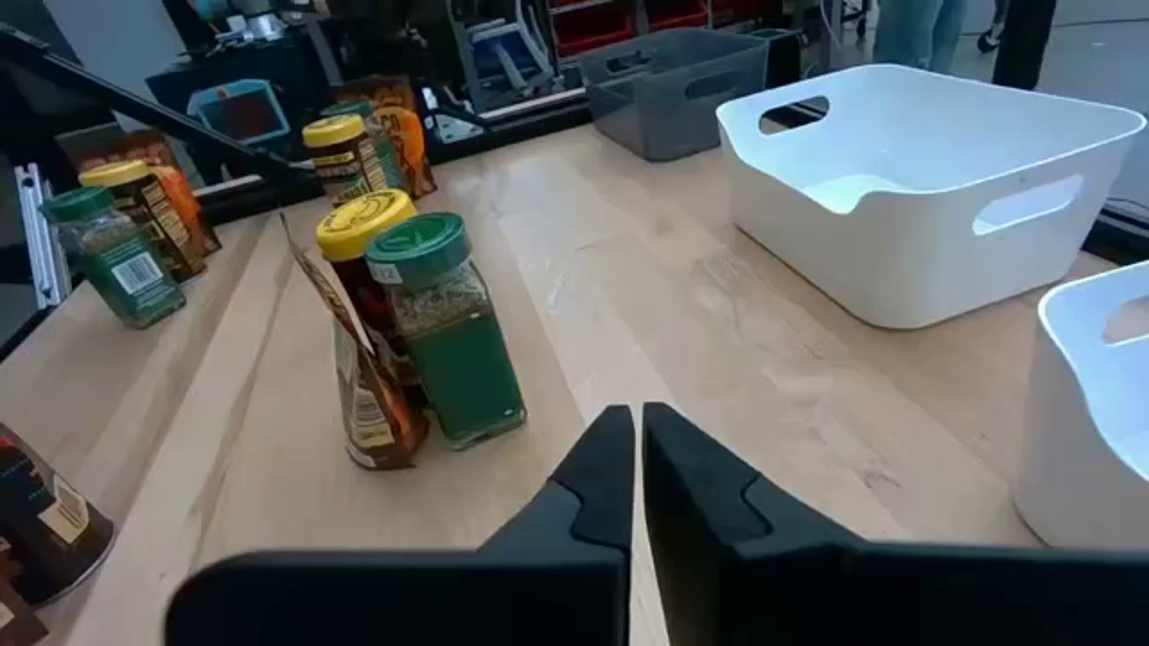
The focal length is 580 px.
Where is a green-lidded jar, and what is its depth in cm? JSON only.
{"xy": [421, 262], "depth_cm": 23.5}
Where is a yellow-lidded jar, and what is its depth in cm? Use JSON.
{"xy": [126, 178], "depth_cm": 47.6}
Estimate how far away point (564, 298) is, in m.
0.388
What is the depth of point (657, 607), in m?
0.205
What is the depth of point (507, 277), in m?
0.427
